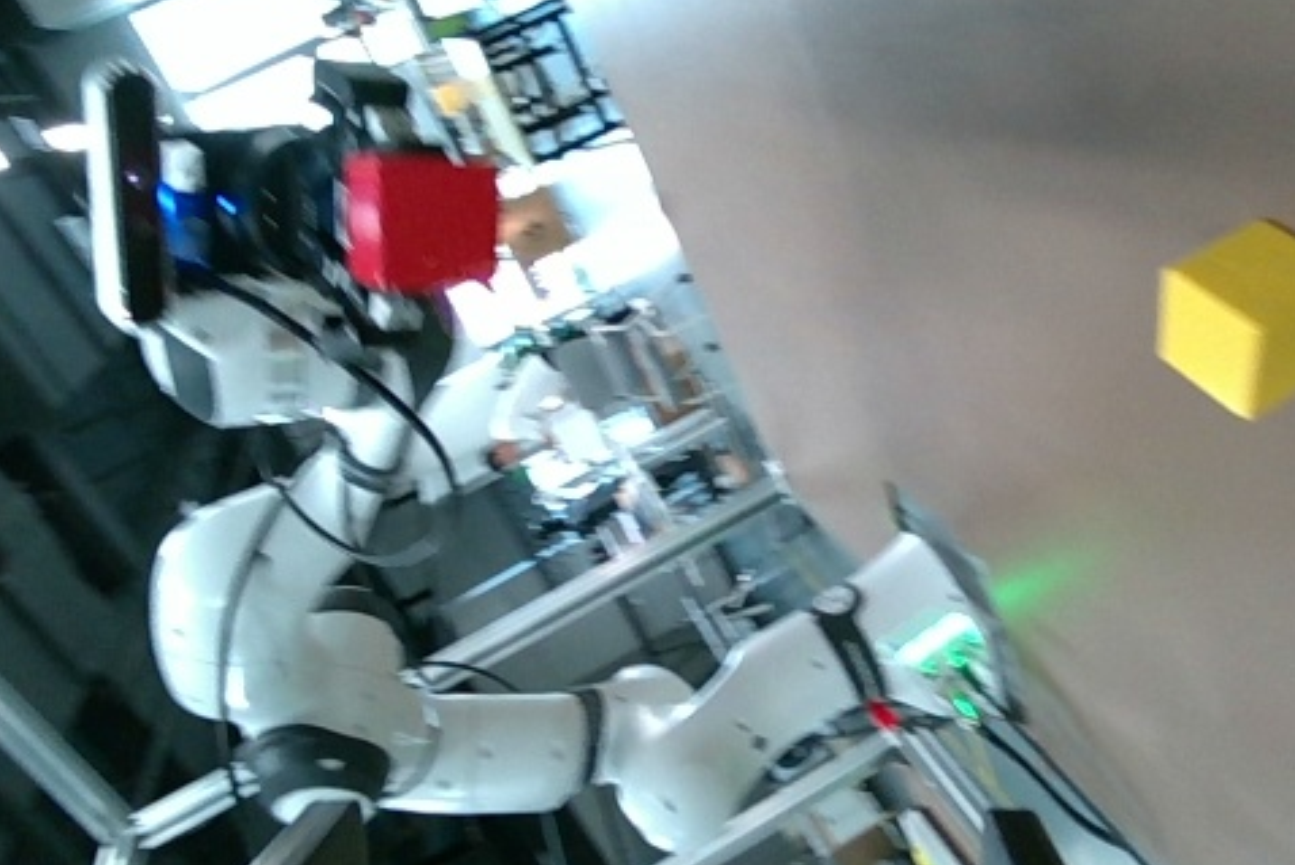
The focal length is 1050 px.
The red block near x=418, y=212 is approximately 2.5 inches in width.
